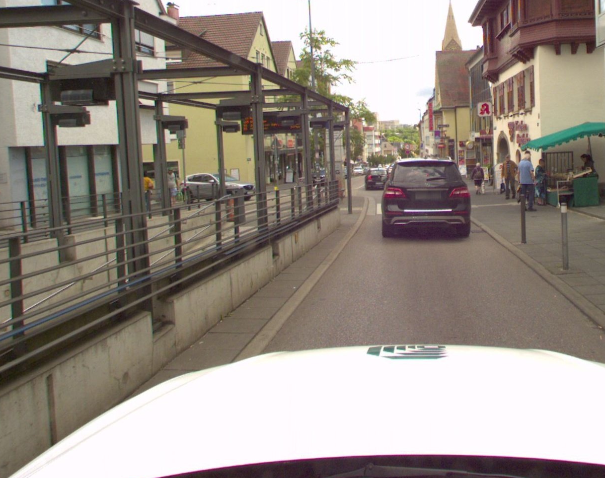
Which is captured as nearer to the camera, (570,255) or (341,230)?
(570,255)

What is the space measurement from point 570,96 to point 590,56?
1559 millimetres

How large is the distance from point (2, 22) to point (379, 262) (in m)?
5.52

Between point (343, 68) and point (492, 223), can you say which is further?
point (343, 68)

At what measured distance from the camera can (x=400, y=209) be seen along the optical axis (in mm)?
9468

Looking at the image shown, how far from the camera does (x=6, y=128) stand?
1599 centimetres

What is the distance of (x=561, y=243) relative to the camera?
8.10 metres

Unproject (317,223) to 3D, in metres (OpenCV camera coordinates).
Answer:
(0.39, -0.32, 9.82)

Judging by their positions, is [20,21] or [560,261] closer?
[20,21]

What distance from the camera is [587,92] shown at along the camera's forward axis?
49.0 ft

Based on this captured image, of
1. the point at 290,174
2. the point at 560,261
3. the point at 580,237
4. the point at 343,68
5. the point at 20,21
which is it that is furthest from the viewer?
the point at 290,174

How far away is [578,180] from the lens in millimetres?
13223

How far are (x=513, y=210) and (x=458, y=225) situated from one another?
506cm

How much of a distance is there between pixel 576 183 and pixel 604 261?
8.13m

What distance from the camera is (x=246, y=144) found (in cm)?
3527

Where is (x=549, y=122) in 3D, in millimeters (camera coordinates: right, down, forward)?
(8796, -3992, 15437)

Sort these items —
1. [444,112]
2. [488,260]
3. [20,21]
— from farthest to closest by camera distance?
[444,112], [488,260], [20,21]

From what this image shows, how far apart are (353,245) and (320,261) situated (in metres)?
1.67

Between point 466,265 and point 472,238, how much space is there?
2.86 metres

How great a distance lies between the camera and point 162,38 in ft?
14.3

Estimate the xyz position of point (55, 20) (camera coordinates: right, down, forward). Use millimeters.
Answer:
(-1835, -1663, 3930)

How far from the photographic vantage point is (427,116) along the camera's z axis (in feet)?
242

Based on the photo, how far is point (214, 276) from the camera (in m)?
5.01
